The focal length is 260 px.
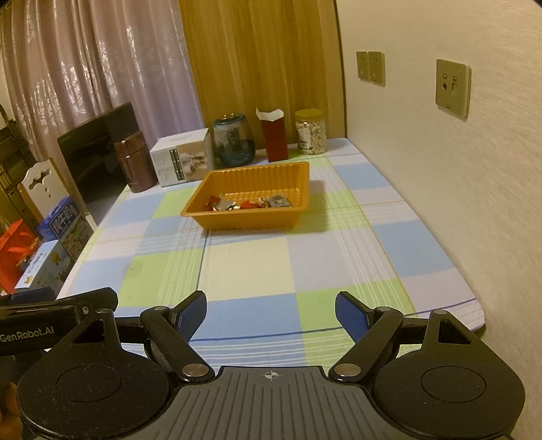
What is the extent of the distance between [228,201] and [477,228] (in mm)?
564

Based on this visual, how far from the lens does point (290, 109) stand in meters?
0.869

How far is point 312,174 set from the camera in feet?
2.413

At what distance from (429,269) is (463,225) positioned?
101 mm

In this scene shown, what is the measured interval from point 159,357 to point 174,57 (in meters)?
1.817

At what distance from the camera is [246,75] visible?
786 millimetres

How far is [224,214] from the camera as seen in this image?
20.51 inches

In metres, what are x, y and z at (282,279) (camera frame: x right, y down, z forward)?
(0.021, 0.103, 0.441)

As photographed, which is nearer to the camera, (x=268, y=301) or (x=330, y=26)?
(x=268, y=301)

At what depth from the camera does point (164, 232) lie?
0.614m

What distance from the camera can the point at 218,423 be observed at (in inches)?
1.51

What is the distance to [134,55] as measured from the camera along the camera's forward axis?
4.328ft

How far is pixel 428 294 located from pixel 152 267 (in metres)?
0.540

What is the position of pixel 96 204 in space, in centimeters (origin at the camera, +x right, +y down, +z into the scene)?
(-87.4, -8.9, 108.7)

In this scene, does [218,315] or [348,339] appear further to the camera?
[218,315]

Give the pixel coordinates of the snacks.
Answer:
(249, 202)

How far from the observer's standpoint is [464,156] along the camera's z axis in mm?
329

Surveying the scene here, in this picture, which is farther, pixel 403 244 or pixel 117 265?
pixel 117 265
